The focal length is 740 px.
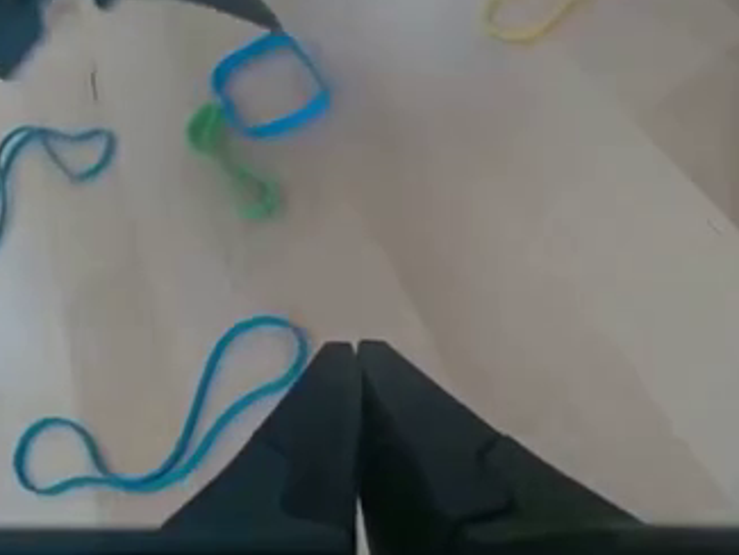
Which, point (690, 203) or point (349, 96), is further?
point (349, 96)

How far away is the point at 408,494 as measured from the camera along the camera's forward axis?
7.8cm

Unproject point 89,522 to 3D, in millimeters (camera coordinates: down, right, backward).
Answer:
(92, -105, -269)

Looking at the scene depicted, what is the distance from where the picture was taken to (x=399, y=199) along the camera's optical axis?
0.276 metres

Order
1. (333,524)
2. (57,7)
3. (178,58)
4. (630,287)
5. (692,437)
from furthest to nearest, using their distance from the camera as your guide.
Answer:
(57,7) → (178,58) → (630,287) → (692,437) → (333,524)

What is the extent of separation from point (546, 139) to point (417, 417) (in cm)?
19.9

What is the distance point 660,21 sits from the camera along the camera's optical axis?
264mm

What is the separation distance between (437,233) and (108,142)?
190 millimetres

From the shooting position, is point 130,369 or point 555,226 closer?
point 555,226

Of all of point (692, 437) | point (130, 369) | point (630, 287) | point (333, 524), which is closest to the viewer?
point (333, 524)

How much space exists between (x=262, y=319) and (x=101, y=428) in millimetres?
80

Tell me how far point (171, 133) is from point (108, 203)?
4.5cm

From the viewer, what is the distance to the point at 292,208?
294mm

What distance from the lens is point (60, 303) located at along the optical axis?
12.77 inches

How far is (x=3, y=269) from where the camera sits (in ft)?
1.154

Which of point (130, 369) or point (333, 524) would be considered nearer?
point (333, 524)

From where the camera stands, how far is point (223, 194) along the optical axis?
31.2cm

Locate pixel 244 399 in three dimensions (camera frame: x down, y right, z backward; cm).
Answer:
(4.4, -4.6, -26.5)

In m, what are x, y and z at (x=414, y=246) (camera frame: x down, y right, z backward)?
(-0.011, 0.015, -0.264)

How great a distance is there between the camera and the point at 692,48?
255 mm

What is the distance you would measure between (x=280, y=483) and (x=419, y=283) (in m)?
0.195

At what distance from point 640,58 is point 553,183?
0.054 metres

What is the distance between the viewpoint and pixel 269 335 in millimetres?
272
